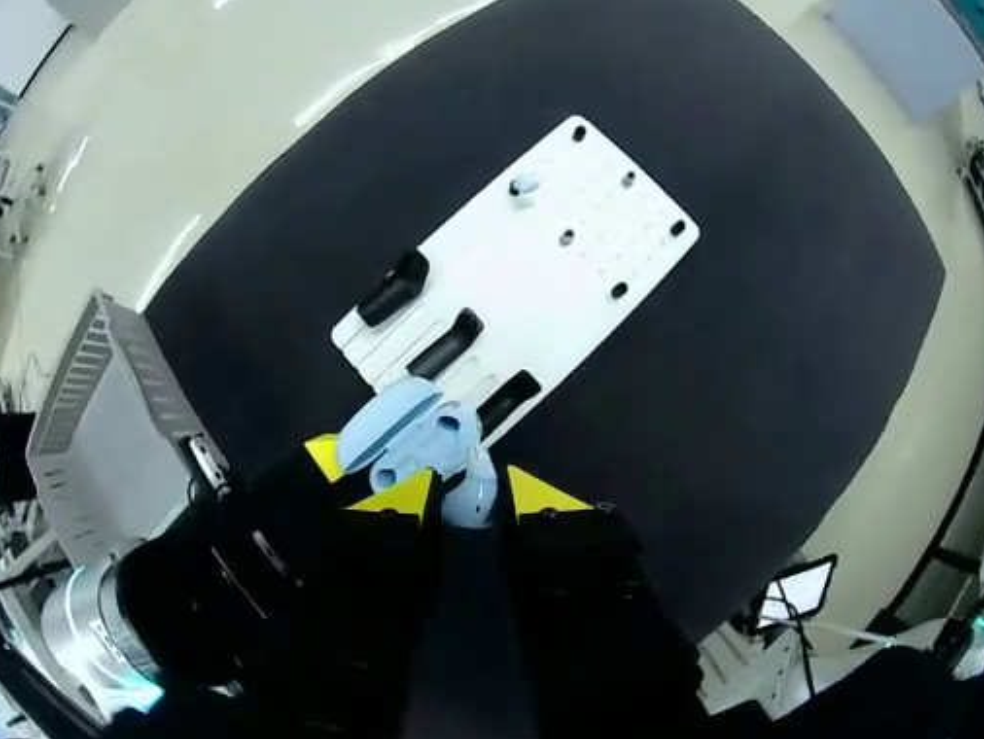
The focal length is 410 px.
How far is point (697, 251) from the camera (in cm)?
32.8
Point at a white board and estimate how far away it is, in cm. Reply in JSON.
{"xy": [535, 281], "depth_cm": 32.6}
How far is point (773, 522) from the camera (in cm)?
30.0
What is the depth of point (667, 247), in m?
0.324
